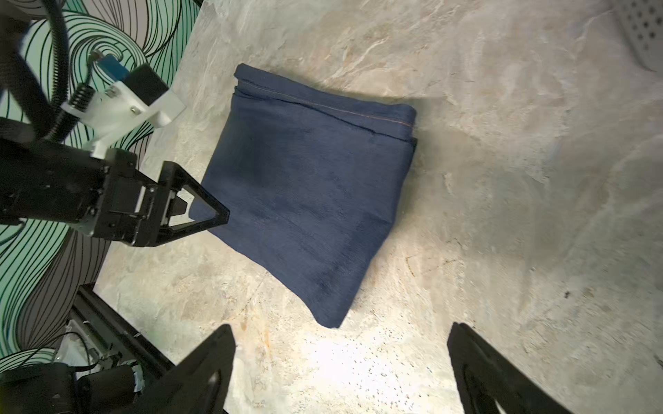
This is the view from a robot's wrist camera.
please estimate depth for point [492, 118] around 24.4 cm
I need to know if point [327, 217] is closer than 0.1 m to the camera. nope
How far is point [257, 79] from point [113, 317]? around 49.4 cm
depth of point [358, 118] around 28.6 cm
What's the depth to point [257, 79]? around 40.6 cm
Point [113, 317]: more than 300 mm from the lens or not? yep
